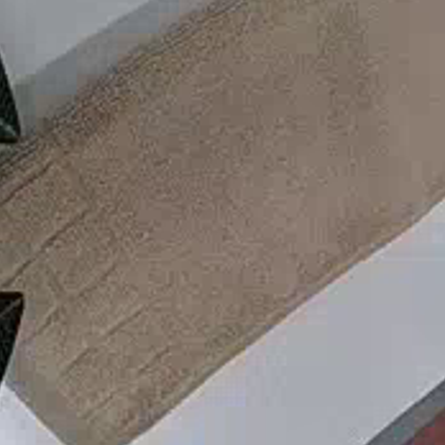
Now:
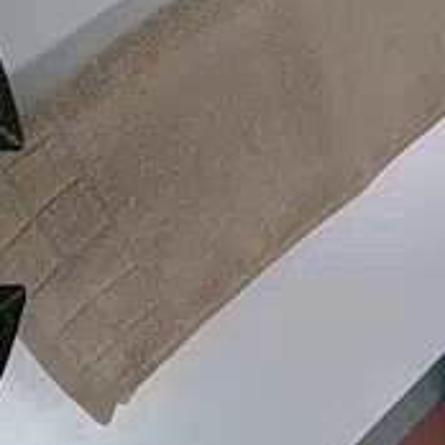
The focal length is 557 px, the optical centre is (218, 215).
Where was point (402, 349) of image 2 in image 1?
[444, 332]
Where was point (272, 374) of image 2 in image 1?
[283, 351]
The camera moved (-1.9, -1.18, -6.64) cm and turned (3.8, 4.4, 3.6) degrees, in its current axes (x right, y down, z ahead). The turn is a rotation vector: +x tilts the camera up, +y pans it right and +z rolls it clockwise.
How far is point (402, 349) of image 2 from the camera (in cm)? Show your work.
Match in image 1: (444, 332)
Lens distortion: small
With the camera's turn undone = (444, 332) rotated by (-3.8, -4.4, -3.6) degrees = (406, 354)
Shift in y = 354 − 349 = 5 px, too small to triangulate
Depth ≈ 46.6 cm
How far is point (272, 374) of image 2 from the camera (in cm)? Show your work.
Match in image 1: (283, 351)
Lens distortion: small
With the camera's turn undone = (283, 351) rotated by (-3.8, -4.4, -3.6) degrees = (250, 387)
Shift in x = 250 − 272 = -22 px
Pixels from centre = 250 − 218 = 32 px
Depth = (focal length × move right − pixels from centre × move ahead) ÷ shift = (557 × (-1.9) − 32 × (-6.64)) ÷ (-22) = (-1058.3 − (-212.48)) ÷ (-22) = -845.82 ÷ (-22) = 38.4 cm
